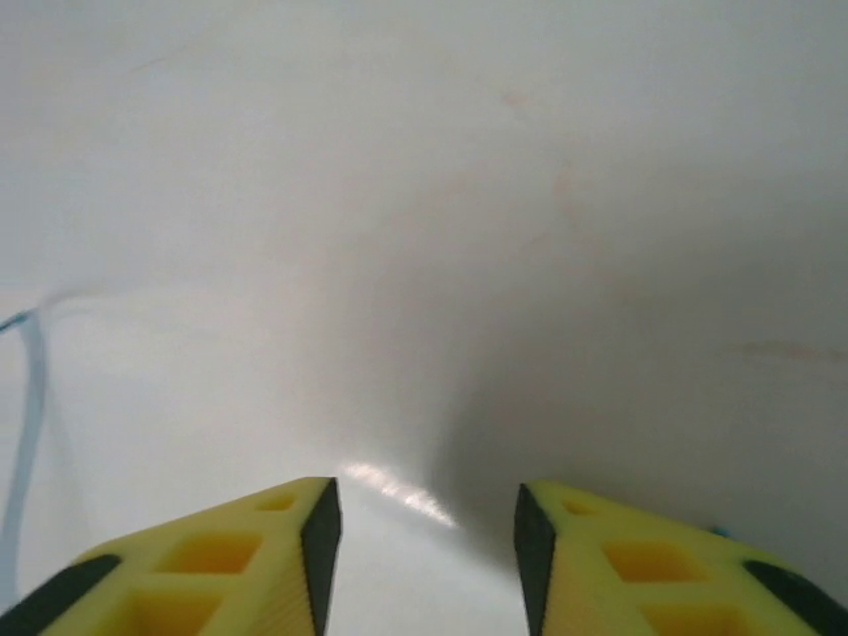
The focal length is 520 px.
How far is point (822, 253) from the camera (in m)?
0.082
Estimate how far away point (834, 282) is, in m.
0.082
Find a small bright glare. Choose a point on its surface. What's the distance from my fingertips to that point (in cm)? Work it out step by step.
Where the fingertips would meet: pixel (428, 504), depth ≈ 9.4 cm
Small bright glare: pixel (398, 493), depth ≈ 11.7 cm
Forward = object depth - fingertip depth = 11.7 - 9.4 = 2.3 cm
Right of the fingertips ≈ -0.7 cm
Down from the fingertips ≈ 0.6 cm
Distance = √(forward² + right² + down²) = √(2.3² + (-0.7)² + 0.6²) = 2.5 cm
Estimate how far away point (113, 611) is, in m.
0.055
